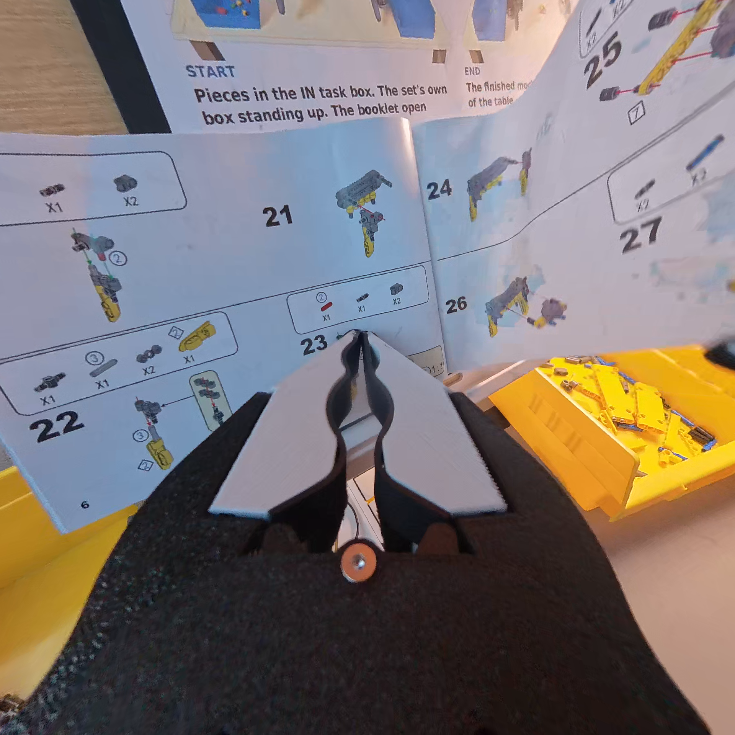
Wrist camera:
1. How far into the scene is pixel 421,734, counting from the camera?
3.6 cm
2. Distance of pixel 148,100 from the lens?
10.1 cm
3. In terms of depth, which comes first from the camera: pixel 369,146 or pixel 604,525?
Pixel 369,146
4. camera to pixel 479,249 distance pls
15.2 cm
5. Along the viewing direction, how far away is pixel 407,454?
7.7 cm
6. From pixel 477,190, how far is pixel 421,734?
17.2 cm
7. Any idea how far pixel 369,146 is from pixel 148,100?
8.0 cm
